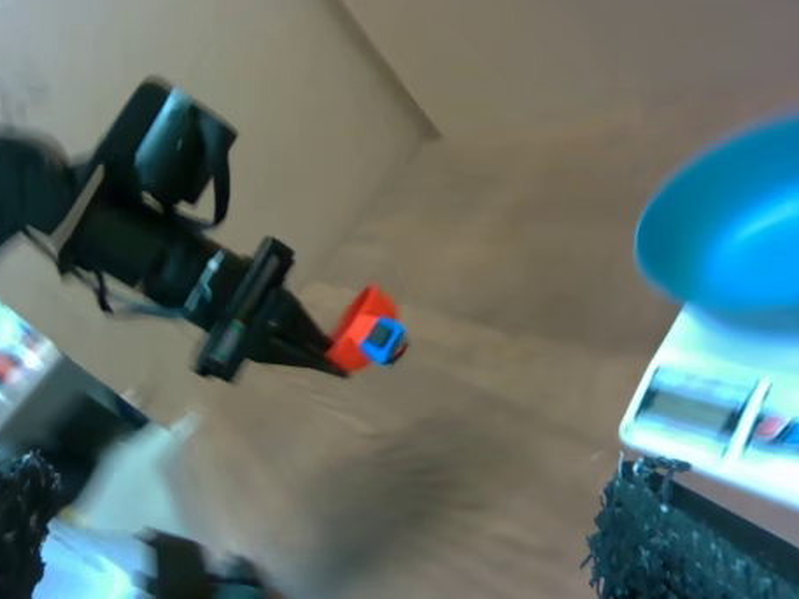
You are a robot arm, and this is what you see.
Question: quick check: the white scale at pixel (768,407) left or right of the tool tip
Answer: right

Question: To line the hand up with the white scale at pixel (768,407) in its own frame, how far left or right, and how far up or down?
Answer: 10.7 inches right and 5.9 inches down

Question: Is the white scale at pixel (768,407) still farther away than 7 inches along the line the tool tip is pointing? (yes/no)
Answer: yes

